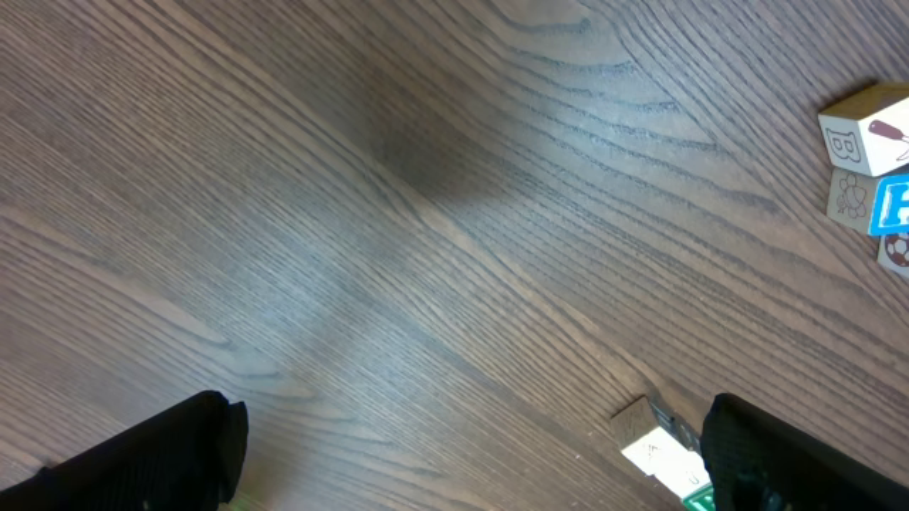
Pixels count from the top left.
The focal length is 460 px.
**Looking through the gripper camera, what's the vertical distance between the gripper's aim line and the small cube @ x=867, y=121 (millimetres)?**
Up: 36 mm.

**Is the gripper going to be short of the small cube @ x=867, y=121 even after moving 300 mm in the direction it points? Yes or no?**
No.

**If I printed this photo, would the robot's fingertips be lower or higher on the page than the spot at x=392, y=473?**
Higher.

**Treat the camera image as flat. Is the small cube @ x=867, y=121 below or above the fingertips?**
Above.

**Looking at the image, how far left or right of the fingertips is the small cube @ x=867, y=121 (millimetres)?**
Right: 186 mm.

